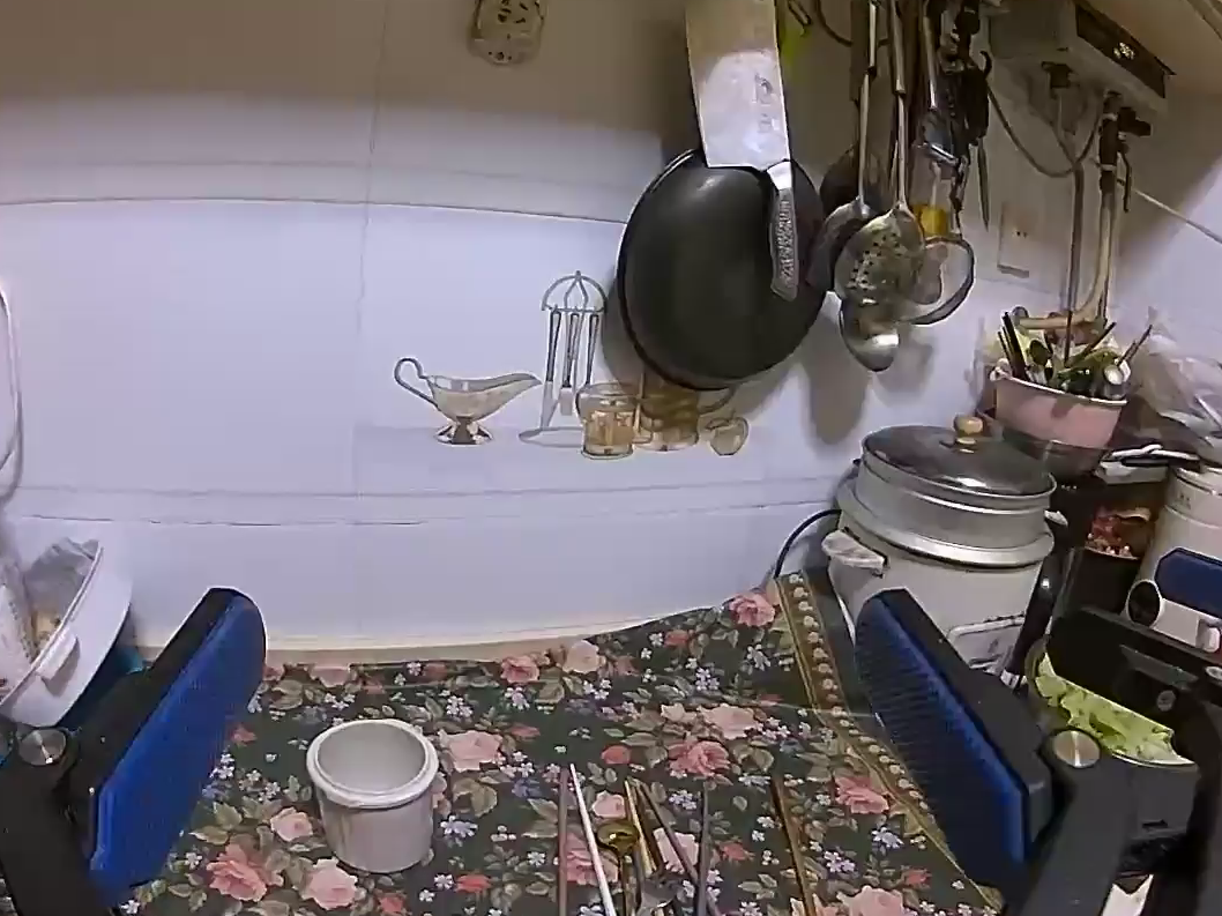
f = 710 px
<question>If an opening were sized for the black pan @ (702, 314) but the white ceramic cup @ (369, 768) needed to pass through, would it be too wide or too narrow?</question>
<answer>too wide</answer>
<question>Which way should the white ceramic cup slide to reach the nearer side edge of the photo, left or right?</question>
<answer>left</answer>
